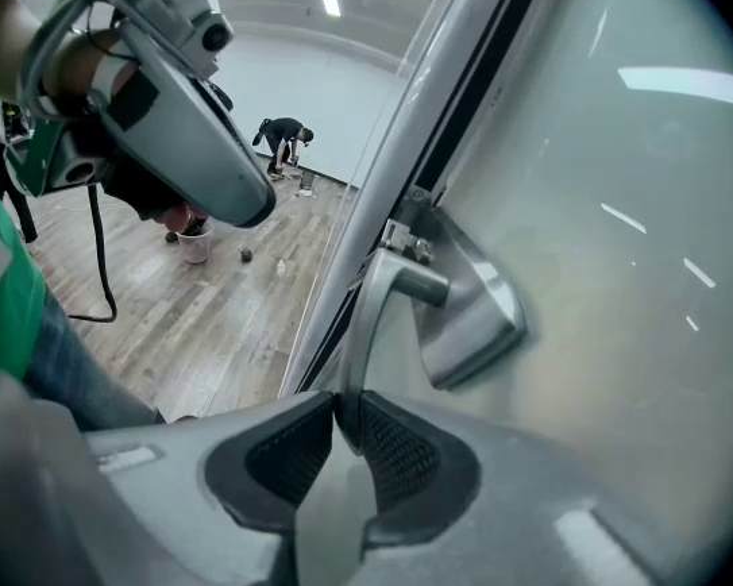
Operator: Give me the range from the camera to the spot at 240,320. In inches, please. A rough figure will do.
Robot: 44 inches.
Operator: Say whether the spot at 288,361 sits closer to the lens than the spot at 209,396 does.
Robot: No.
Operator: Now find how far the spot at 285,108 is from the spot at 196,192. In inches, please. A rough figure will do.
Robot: 188 inches.
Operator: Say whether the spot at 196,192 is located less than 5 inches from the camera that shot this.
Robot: Yes.
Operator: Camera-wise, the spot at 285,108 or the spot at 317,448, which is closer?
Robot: The spot at 317,448.
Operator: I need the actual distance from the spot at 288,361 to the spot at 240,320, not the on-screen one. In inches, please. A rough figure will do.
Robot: 15 inches.
